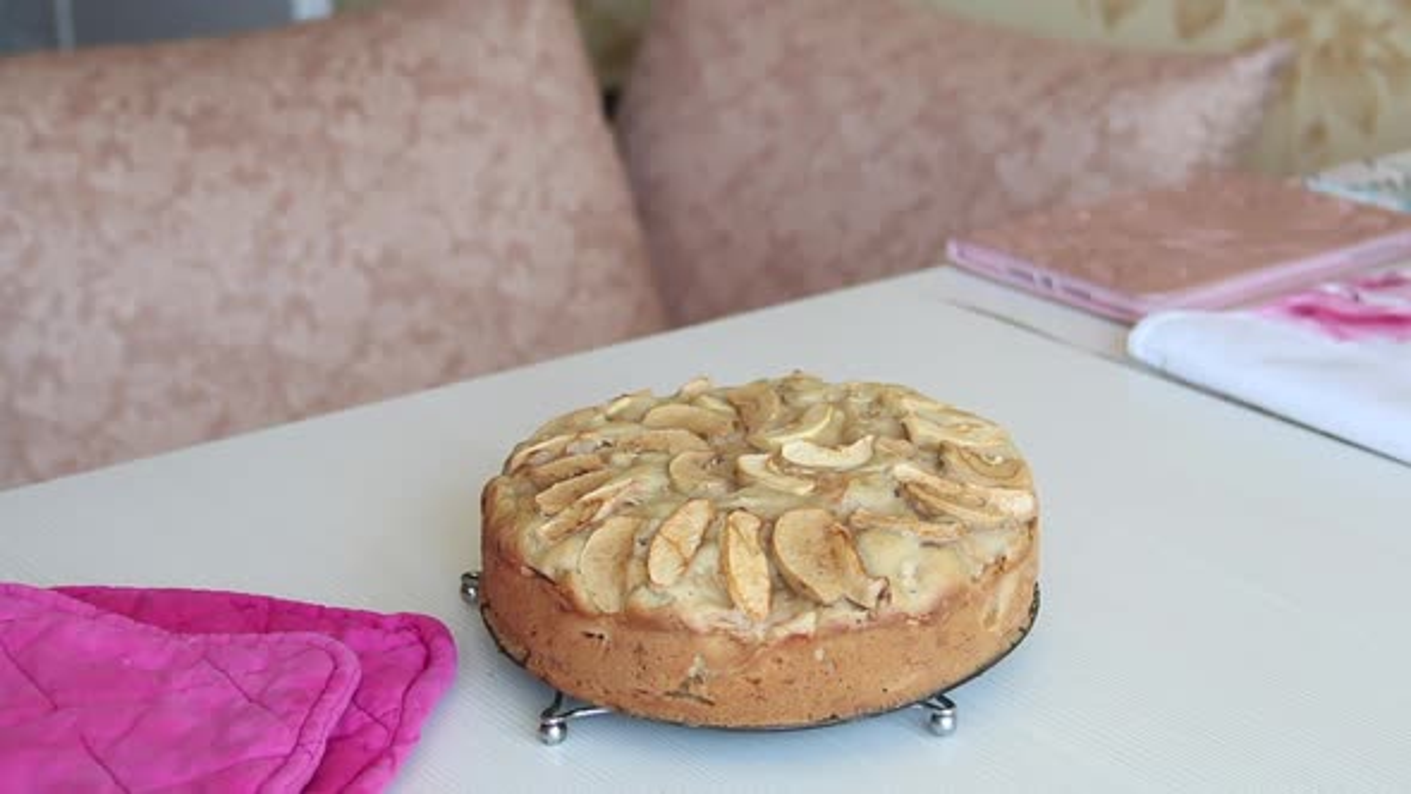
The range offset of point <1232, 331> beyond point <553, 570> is 0.36m.
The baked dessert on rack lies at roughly 1.19m from the camera.
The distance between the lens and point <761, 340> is 1.65m.
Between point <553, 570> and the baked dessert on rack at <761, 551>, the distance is 0.09m.
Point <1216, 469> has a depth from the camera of 1.43m.
